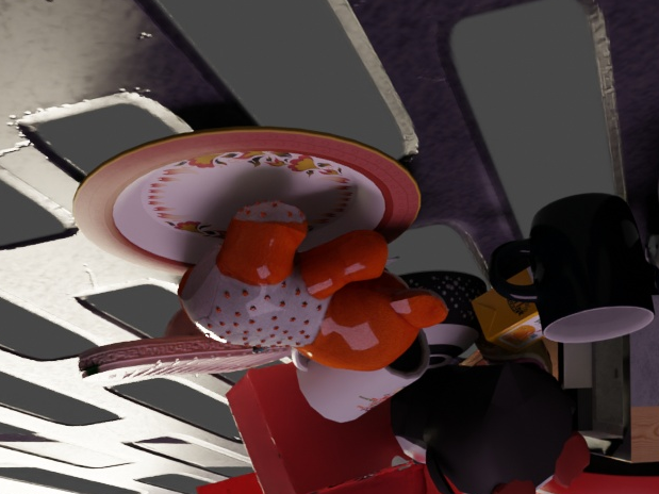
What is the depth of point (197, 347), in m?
0.812
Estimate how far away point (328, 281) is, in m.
0.654
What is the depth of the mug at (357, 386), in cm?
82.0
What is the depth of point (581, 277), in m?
0.704
